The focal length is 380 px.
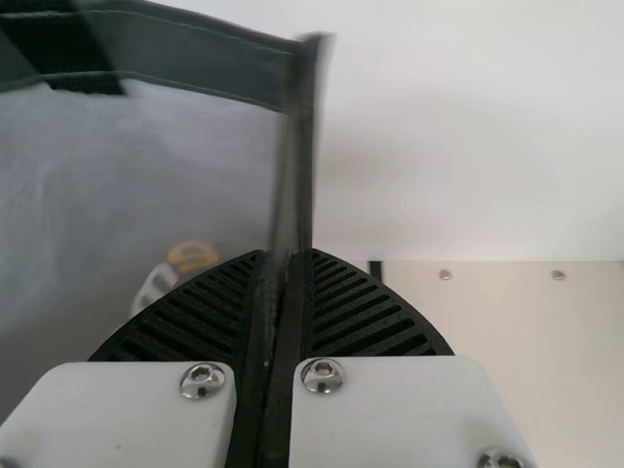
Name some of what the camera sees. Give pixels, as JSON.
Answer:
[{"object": "bag", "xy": [136, 186]}]

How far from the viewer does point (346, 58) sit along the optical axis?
271 millimetres

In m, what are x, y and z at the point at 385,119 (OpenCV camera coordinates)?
(0.060, -0.094, 0.315)

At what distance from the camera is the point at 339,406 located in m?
0.06

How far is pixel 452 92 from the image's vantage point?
291 millimetres

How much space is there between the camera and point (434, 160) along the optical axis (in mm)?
352

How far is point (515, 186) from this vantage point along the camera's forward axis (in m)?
0.38

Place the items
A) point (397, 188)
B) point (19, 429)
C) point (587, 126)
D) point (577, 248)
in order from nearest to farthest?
point (19, 429), point (587, 126), point (397, 188), point (577, 248)

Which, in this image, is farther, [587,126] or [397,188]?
[397,188]

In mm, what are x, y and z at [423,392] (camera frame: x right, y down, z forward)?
(19, 27, 64)

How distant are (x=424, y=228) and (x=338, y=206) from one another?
107 millimetres

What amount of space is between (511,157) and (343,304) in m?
0.32

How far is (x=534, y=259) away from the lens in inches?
19.24

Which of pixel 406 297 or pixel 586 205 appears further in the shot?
pixel 406 297

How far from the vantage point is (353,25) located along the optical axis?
25.1 centimetres

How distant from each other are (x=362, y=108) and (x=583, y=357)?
0.38 m

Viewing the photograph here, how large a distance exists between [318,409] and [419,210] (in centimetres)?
37.6

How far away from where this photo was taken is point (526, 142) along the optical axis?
0.33 meters
